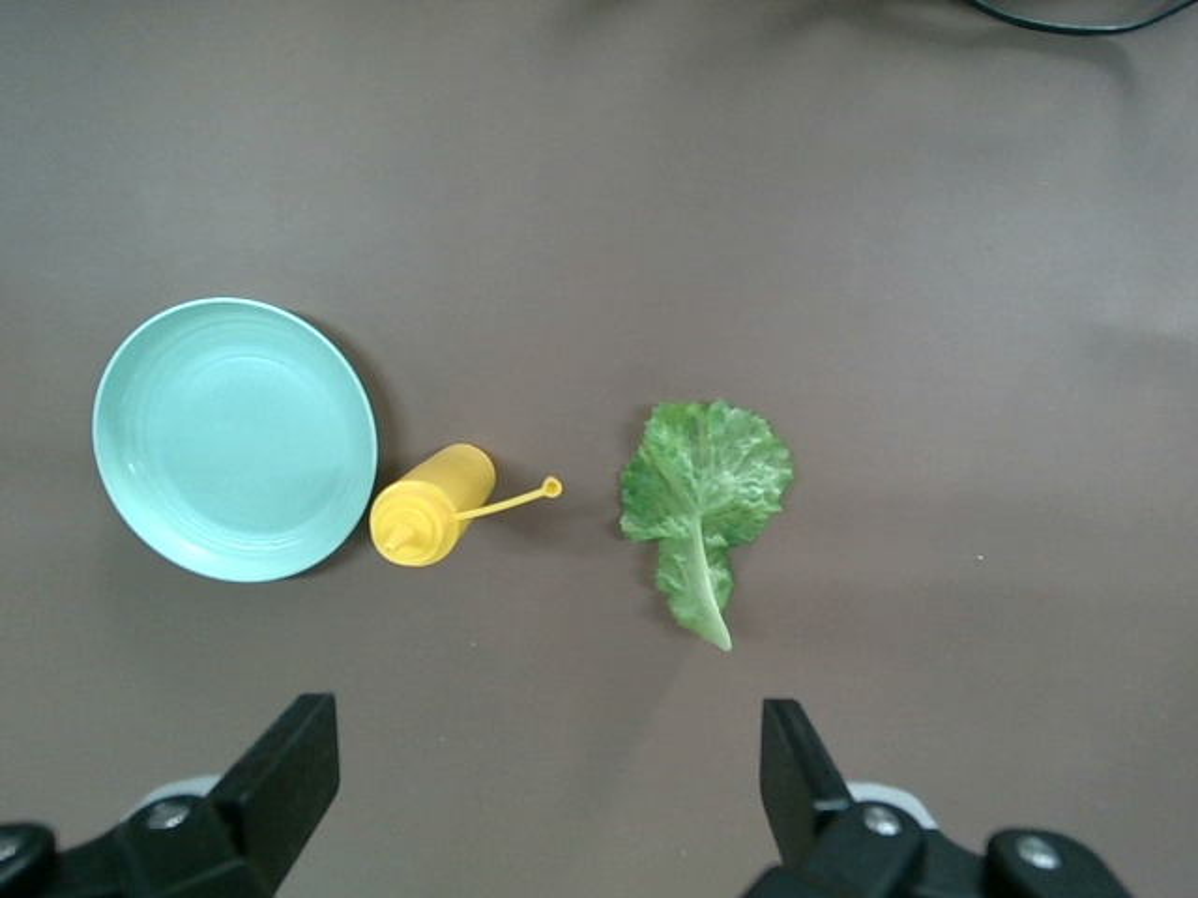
Moving the center of a region of interest from the green lettuce leaf over to the yellow squeeze bottle at <431, 515>, is the horizontal move to the left or right?
[1] right [2] left
2
If the aim is to nudge the yellow squeeze bottle at <431, 515> so it ends up further from the green lettuce leaf, should the gripper contact the yellow squeeze bottle at <431, 515> on its left or right side from the camera's perspective?
[1] left [2] right
2
